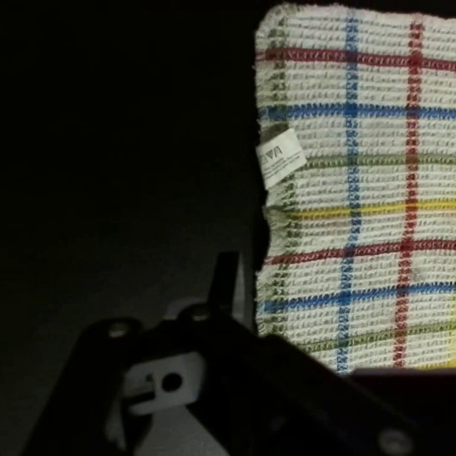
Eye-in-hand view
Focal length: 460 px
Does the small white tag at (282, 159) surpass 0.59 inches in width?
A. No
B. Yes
B.
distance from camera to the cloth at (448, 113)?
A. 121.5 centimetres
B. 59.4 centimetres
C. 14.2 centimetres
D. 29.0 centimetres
D.
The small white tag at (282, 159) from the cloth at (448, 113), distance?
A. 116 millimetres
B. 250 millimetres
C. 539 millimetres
A.
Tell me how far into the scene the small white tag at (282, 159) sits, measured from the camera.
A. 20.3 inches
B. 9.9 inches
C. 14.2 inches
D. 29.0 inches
B.
